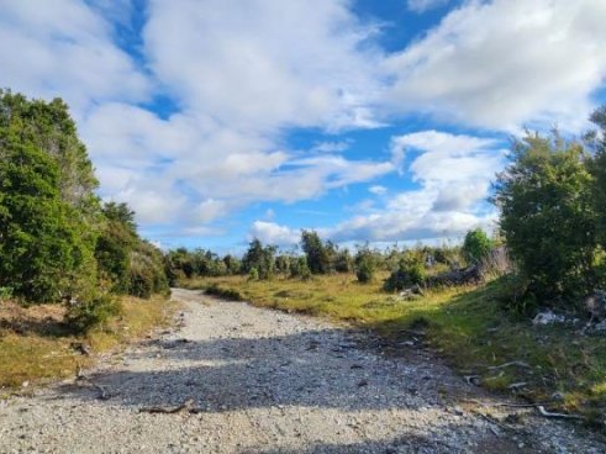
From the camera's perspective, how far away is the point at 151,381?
898cm

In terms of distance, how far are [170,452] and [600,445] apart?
5.04m

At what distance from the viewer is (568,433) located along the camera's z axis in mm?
5798

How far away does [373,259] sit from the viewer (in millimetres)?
29123

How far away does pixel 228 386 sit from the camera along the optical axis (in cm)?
833

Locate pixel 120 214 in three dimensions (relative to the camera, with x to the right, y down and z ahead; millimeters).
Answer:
(-11860, -825, 30023)

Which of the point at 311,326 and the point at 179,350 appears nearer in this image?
the point at 179,350

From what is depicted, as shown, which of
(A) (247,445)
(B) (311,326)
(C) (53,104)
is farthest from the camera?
(C) (53,104)

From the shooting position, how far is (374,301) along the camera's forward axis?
18982mm

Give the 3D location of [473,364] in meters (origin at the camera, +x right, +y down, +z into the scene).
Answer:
(3.41, 2.76, 9.35)

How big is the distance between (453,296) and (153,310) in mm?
12492

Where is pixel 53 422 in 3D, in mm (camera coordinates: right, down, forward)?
(-3682, 2889, 6821)

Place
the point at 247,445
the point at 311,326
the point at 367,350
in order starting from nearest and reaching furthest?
the point at 247,445, the point at 367,350, the point at 311,326

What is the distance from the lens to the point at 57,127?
22.3 m

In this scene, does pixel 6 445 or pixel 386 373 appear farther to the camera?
pixel 386 373

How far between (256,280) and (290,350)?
2603 cm

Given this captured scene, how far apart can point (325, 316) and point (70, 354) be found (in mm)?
8831

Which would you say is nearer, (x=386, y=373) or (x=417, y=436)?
(x=417, y=436)

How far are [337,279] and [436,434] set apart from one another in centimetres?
2466

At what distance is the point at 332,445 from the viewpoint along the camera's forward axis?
5596 mm

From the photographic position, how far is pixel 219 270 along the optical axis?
4913 cm

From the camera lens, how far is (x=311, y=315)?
1819 cm

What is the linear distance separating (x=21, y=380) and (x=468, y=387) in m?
8.51
